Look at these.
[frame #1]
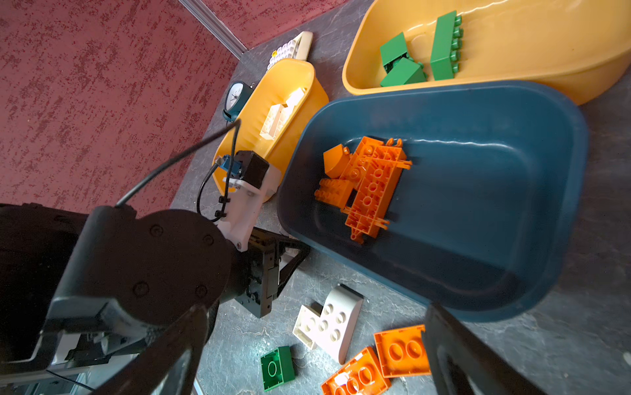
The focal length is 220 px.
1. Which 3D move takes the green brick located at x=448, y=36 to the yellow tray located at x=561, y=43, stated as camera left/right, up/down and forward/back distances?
right: 80 millimeters, down: 33 millimeters and back: 41 millimeters
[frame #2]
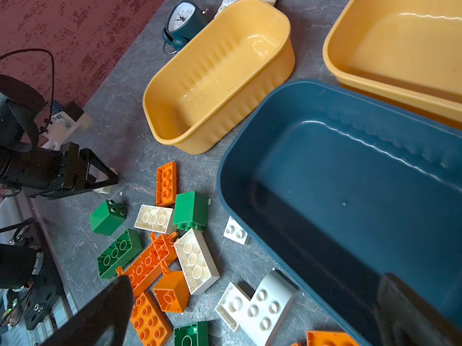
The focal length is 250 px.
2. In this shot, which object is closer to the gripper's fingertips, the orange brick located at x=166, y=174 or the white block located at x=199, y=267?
the white block
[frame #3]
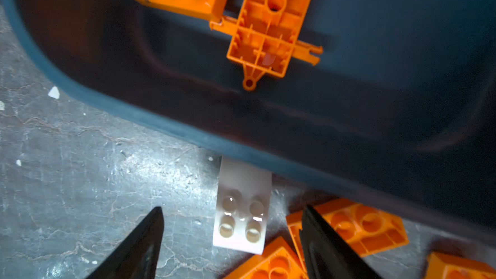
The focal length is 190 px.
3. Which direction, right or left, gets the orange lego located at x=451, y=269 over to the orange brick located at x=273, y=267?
left
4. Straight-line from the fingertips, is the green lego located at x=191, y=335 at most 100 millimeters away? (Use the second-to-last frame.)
no
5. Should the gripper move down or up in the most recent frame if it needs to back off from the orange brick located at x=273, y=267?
up
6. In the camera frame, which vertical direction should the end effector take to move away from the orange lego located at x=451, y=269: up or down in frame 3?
up
